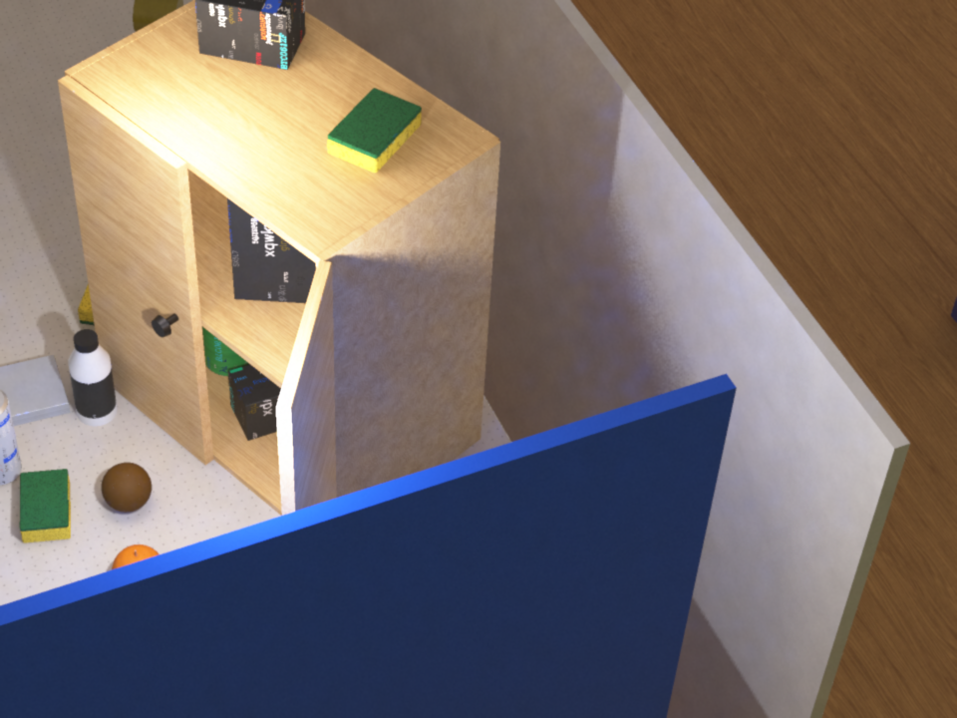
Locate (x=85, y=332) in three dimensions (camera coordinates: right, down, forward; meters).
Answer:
(-0.490, -0.033, 2.408)

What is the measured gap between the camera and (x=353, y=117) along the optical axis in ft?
6.907

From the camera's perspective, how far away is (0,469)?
2.388 metres

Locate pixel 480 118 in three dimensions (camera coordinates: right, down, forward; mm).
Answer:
(4, -368, 2957)

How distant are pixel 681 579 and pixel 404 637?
1.086 feet

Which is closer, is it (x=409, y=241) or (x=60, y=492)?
(x=409, y=241)

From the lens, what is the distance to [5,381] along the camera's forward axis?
2.505m

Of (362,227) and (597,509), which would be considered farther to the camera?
(362,227)

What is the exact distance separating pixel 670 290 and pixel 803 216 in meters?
1.400

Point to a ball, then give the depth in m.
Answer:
[126, 487], 2.352 m

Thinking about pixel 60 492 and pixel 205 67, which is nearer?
pixel 205 67

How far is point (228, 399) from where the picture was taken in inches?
98.98

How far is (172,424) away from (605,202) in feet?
2.127

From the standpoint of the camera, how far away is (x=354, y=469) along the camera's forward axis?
90.07 inches

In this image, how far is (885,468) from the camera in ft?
6.873

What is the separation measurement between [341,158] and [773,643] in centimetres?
88.7

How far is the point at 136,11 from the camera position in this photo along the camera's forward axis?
2535 mm

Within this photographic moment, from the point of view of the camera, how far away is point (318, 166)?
2.089m
